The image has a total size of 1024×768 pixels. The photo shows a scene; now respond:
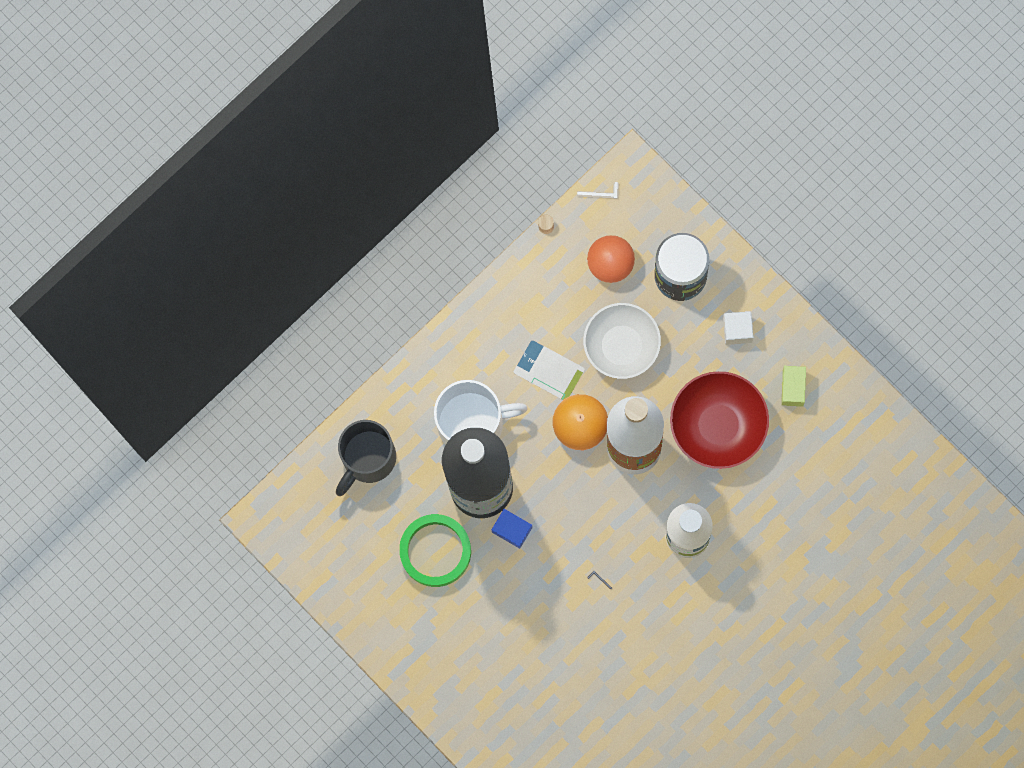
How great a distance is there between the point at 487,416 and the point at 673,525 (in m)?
0.327

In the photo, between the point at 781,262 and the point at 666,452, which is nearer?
the point at 666,452

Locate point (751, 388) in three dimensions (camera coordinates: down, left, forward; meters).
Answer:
(0.006, -0.331, 4.393)

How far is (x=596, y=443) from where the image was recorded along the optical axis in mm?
4378

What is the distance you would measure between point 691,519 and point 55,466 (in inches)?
58.60

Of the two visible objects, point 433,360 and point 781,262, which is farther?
point 781,262

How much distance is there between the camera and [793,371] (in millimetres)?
4398

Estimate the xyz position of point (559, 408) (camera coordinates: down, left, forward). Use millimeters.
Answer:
(34, -65, 4376)

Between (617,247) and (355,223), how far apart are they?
865mm

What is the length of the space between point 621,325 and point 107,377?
32.13 inches

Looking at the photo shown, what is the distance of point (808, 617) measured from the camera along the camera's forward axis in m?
4.368

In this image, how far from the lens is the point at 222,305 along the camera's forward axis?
492.9 cm

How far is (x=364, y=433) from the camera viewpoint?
174.41 inches

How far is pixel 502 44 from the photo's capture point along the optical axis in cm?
545.7

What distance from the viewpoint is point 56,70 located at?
5.472 meters

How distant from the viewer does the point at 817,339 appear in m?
4.440

